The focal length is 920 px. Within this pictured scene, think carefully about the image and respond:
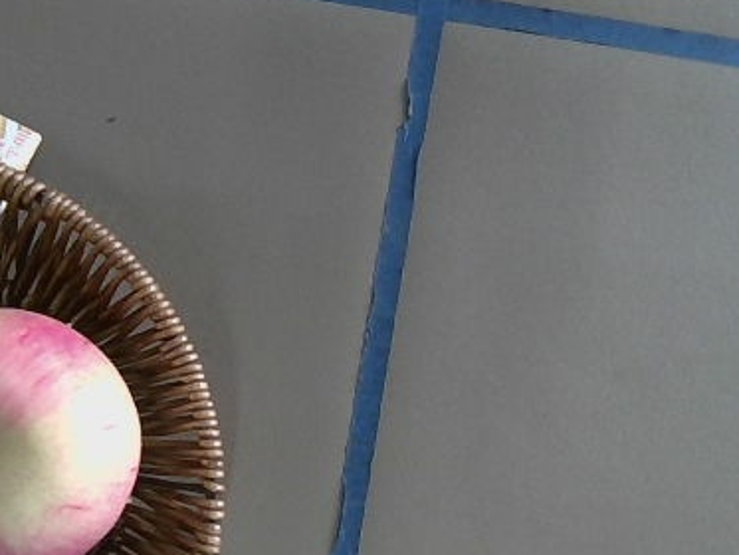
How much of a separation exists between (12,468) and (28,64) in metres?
0.160

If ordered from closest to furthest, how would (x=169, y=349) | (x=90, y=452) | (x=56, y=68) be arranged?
(x=90, y=452), (x=169, y=349), (x=56, y=68)

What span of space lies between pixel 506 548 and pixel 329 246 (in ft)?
0.419

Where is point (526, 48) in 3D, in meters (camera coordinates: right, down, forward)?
(0.056, -0.083, 0.348)

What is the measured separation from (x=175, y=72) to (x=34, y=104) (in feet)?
0.172

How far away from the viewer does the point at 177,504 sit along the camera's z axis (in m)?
0.294

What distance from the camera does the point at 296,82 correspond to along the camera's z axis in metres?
0.339

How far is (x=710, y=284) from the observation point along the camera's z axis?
0.349 m

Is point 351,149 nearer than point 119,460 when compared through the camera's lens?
No

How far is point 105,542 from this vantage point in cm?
30.9

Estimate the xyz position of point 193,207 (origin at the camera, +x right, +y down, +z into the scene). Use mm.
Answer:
(-64, -26, 332)

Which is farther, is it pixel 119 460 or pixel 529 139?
pixel 529 139

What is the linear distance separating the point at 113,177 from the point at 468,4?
0.471ft

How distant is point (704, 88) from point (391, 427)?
0.553ft

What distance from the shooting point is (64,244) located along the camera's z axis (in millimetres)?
291

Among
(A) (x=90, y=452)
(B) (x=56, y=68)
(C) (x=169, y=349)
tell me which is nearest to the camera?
(A) (x=90, y=452)

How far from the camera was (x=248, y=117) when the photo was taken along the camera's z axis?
33.6cm

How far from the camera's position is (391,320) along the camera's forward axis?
1.104 feet

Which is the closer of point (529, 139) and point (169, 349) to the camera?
point (169, 349)

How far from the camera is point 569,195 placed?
1.135 feet

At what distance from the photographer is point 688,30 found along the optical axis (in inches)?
13.95

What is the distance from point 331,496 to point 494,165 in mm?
135

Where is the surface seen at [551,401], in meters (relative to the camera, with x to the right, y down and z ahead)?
(0.066, 0.046, 0.340)
